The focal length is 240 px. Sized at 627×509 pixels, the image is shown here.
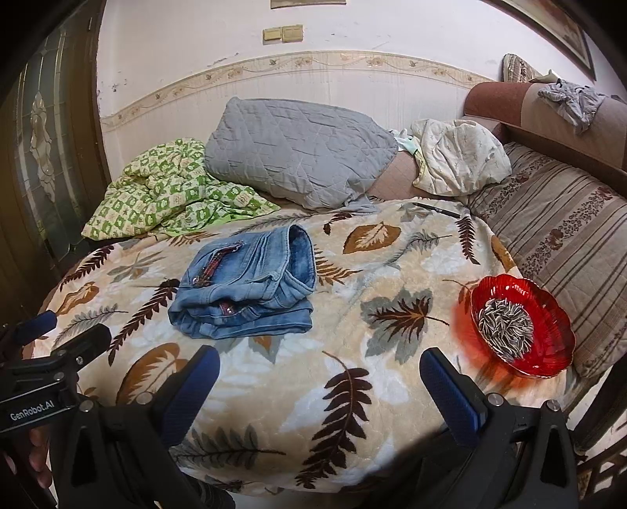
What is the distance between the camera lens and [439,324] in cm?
31.9

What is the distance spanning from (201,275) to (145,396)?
304 mm

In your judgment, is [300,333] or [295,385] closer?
[295,385]

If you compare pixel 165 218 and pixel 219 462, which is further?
pixel 165 218

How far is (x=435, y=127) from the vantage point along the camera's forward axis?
0.67 meters

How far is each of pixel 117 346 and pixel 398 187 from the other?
0.85m

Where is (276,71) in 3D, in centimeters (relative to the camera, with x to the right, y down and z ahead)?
(-17.3, -85.8, 72.5)

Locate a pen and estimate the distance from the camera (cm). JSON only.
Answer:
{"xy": [437, 210], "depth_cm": 64.0}

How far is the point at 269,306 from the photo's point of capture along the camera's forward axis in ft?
1.01

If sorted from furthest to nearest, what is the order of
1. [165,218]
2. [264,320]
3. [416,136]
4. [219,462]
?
[416,136]
[165,218]
[264,320]
[219,462]

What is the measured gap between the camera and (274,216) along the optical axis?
648 mm

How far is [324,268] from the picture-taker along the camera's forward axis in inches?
17.66

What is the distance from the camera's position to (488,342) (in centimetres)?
24.2

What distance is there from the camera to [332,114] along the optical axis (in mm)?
622

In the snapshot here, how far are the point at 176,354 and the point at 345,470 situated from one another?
266 millimetres

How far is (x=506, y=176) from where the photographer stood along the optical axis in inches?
20.15

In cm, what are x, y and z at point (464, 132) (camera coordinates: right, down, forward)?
(47.9, -46.6, 57.1)

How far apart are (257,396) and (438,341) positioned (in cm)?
24.6

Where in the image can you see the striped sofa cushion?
[557,235]
